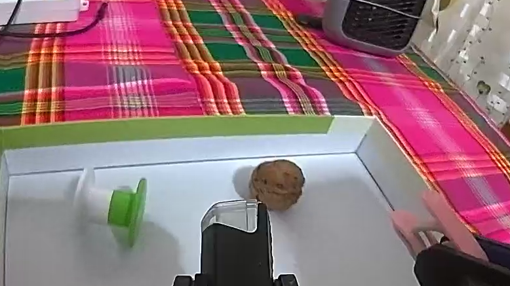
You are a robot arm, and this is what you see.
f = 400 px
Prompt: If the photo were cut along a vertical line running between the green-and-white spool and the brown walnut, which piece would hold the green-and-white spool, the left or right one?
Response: left

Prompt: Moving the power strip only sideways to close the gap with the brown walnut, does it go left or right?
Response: right

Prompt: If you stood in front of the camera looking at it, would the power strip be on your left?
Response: no

